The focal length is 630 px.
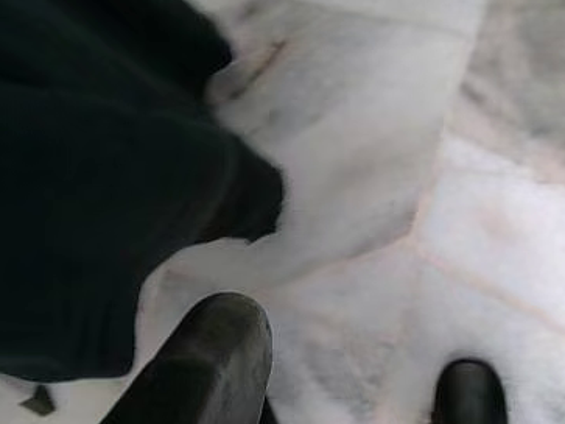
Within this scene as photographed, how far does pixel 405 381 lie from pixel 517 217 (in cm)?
19.4

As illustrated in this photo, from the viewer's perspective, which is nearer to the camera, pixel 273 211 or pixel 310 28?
pixel 273 211

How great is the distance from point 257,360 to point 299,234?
562 mm

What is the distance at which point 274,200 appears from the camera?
22.25 inches

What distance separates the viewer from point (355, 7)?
0.666m

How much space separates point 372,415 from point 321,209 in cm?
21.4

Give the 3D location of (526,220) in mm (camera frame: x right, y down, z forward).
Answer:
(235, 8, 590)

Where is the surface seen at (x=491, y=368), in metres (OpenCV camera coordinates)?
(0.200, 0.151, 0.583)

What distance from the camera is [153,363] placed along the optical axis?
79 millimetres

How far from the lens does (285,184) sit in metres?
0.667

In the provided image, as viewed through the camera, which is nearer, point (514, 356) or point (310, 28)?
point (514, 356)

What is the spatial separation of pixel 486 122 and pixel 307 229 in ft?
0.681

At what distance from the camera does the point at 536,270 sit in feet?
1.909

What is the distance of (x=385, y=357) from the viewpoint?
616mm

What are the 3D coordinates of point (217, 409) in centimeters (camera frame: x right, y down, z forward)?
(-0.7, 2.3, 7.2)

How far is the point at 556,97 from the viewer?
0.595 meters

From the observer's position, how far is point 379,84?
25.58 inches

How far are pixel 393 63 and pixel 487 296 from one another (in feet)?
0.829

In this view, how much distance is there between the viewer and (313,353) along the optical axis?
25.15 inches

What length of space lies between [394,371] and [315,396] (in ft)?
0.283
